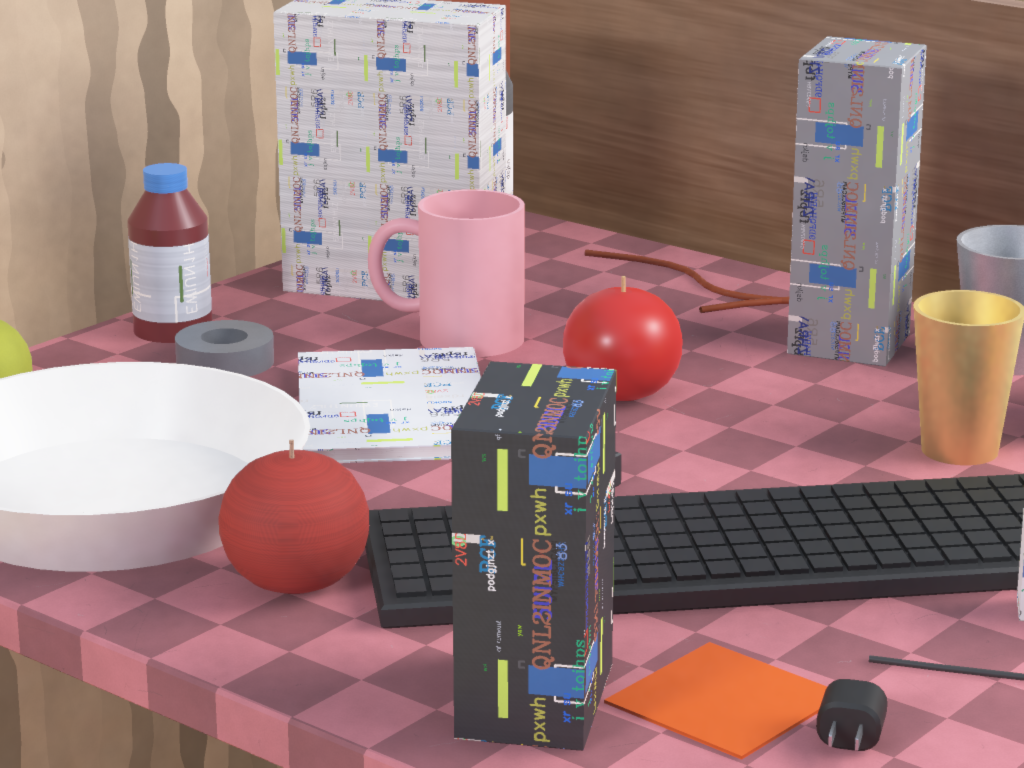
Input: Between the tile located at column 722, row 699 and point column 457, row 331, which is nearer the lens?
Output: The tile located at column 722, row 699
Input: Do you think the box located at column 380, row 129 or point column 396, row 575 is closer to the camera?
Output: Point column 396, row 575
Input: From this vantage point, how far off is point column 410, row 563? Measure in m.
Output: Approx. 1.39 metres
Input: depth of point column 939, row 730
Measure in m.
Output: Approx. 1.24 metres
Input: Point column 312, row 510 is how far from the camera? Measure in m.
Output: Approx. 1.35 metres
Input: Please tell me the depth of point column 833, row 63 as seen from the camera. Measure in m.
Output: Approx. 1.66 metres
